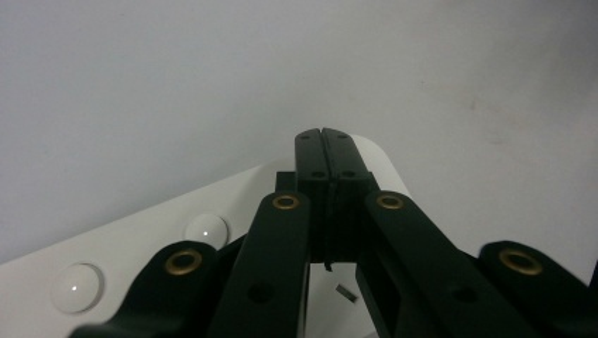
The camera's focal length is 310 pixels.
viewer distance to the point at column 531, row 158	16 centimeters
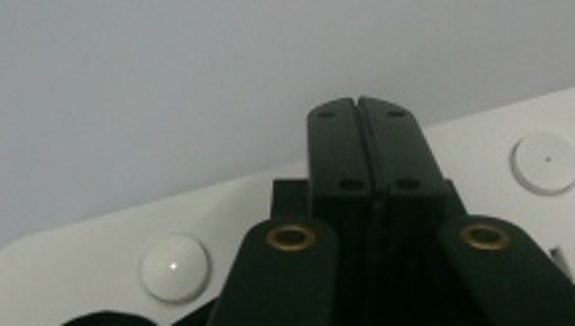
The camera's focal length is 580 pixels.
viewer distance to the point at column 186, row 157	17 centimeters
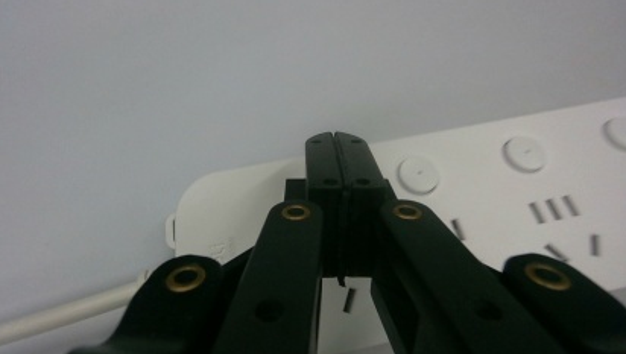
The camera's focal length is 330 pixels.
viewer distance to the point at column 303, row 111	17 centimeters
